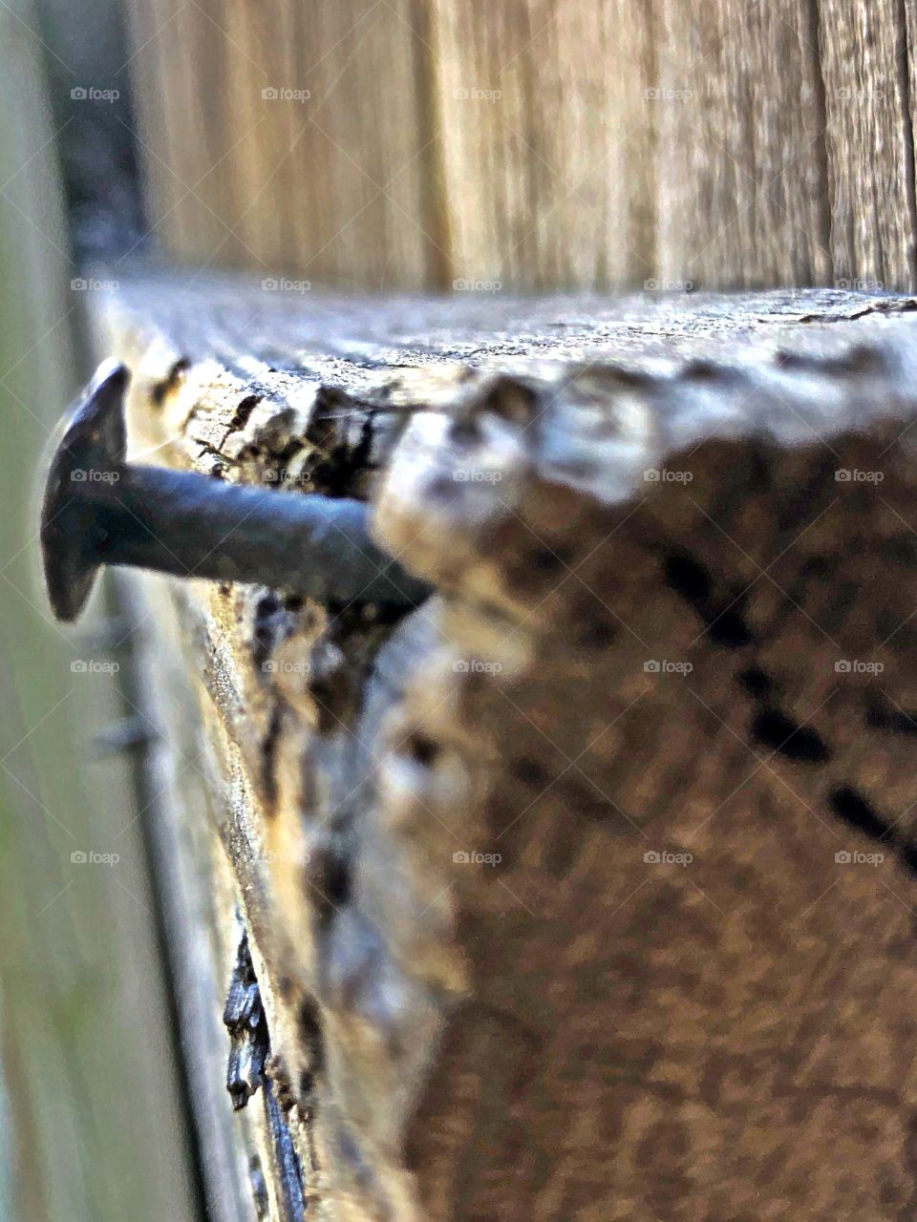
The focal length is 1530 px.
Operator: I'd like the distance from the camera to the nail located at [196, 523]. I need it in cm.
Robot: I'd estimate 5.1 cm.
